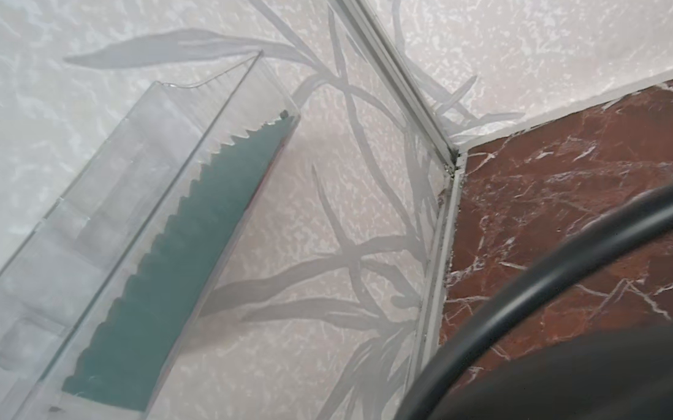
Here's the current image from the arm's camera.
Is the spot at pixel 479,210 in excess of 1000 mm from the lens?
no
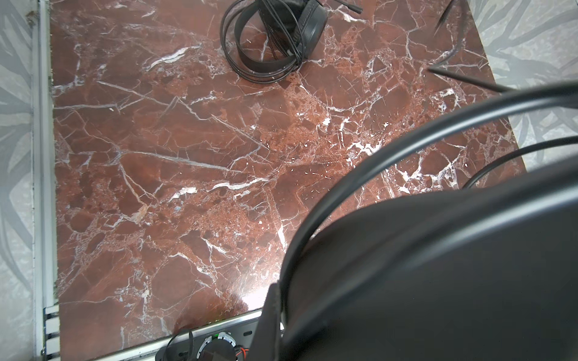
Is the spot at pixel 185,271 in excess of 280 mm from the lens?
yes
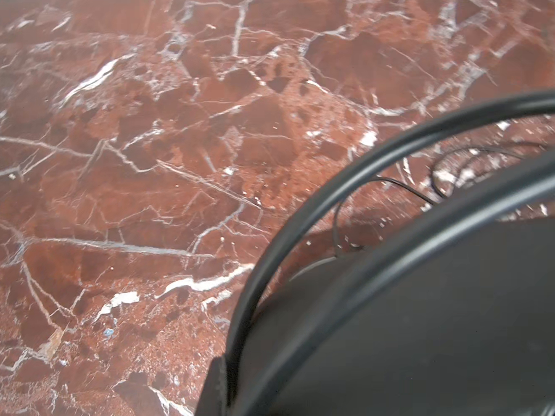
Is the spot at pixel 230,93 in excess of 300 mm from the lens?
yes
